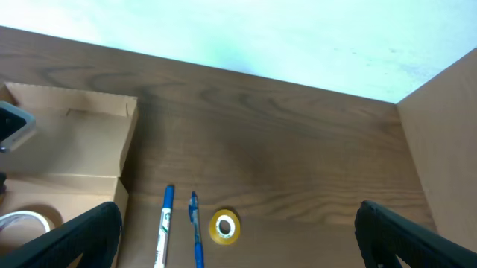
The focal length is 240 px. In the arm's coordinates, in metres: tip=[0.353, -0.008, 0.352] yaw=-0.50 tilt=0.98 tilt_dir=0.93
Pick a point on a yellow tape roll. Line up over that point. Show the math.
Yellow tape roll: pixel (226, 238)
Where the gripper would land: (189, 262)
Offset right in the picture ≈ 0.057 m
Offset up in the picture ≈ 0.037 m
Picture right, in the arm's axes = (cos(yaw), sin(yaw)) = (cos(-0.50), sin(-0.50)) = (0.878, -0.479)
Picture up, in the arm's axes = (-sin(yaw), cos(yaw)) = (0.479, 0.878)
Move = offset right × picture right + offset up × picture up = 0.057 × (0.878, -0.479) + 0.037 × (0.479, 0.878) = (0.068, 0.005) m
New position = tip + move = (0.353, -0.008) + (0.068, 0.005) = (0.421, -0.003) m
Distance to move = √(0.068² + 0.005²) = 0.068 m
Already lined up (within 0.02 m)? 0.068 ≥ 0.02, so no
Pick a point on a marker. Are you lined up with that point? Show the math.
Marker: pixel (162, 237)
Where the gripper would land: (189, 262)
Offset right in the picture ≈ -0.048 m
Offset up in the picture ≈ 0.034 m
Picture right, in the arm's axes = (cos(yaw), sin(yaw)) = (cos(-0.50), sin(-0.50)) = (0.878, -0.479)
Picture up, in the arm's axes = (-sin(yaw), cos(yaw)) = (0.479, 0.878)
Move = offset right × picture right + offset up × picture up = -0.048 × (0.878, -0.479) + 0.034 × (0.479, 0.878) = (-0.026, 0.053) m
New position = tip + move = (0.353, -0.008) + (-0.026, 0.053) = (0.327, 0.045) m
Distance to move = √((-0.026)² + 0.053²) = 0.059 m
Lined up (within 0.02 m)? 0.059 ≥ 0.02, so no
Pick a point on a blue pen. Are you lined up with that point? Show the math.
Blue pen: pixel (192, 203)
Where the gripper would land: (189, 262)
Offset right in the picture ≈ -0.005 m
Offset up in the picture ≈ 0.095 m
Picture right, in the arm's axes = (cos(yaw), sin(yaw)) = (cos(-0.50), sin(-0.50)) = (0.878, -0.479)
Picture up, in the arm's axes = (-sin(yaw), cos(yaw)) = (0.479, 0.878)
Move = offset right × picture right + offset up × picture up = -0.005 × (0.878, -0.479) + 0.095 × (0.479, 0.878) = (0.041, 0.086) m
New position = tip + move = (0.353, -0.008) + (0.041, 0.086) = (0.394, 0.078) m
Distance to move = √(0.041² + 0.086²) = 0.095 m
Lined up (within 0.02 m)? 0.095 ≥ 0.02, so no
